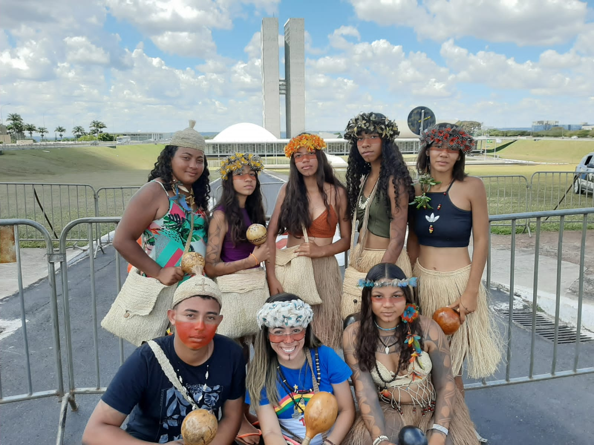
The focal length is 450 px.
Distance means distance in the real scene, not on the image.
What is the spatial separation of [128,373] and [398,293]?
148 centimetres

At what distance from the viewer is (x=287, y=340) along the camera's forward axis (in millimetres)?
2365

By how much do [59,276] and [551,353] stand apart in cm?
657

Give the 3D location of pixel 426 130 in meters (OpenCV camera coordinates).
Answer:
(0.84, -0.60, 2.94)

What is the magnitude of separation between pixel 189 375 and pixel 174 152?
4.41 ft

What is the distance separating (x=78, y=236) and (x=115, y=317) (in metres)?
7.66

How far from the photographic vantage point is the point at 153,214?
271cm

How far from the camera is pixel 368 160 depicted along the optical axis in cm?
306

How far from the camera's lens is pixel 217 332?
2.84m

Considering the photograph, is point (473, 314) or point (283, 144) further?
point (283, 144)

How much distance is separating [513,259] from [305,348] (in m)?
1.78

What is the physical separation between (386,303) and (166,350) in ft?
3.97

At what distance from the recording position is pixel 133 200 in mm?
2680

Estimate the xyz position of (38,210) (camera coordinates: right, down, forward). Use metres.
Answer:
(-8.15, -0.37, 14.23)

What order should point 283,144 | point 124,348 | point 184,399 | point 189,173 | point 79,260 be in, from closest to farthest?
1. point 184,399
2. point 189,173
3. point 124,348
4. point 79,260
5. point 283,144

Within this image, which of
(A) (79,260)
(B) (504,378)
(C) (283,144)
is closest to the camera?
(B) (504,378)

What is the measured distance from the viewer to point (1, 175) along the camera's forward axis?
91.5ft

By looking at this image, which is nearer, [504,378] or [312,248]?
[312,248]

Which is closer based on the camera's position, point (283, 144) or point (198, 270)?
point (198, 270)

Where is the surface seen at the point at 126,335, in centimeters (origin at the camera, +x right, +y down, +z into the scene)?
(-104, 69, 275)

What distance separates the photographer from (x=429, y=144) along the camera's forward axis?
2.94m

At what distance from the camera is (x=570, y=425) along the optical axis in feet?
10.3

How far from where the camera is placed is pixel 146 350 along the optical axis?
2.30m
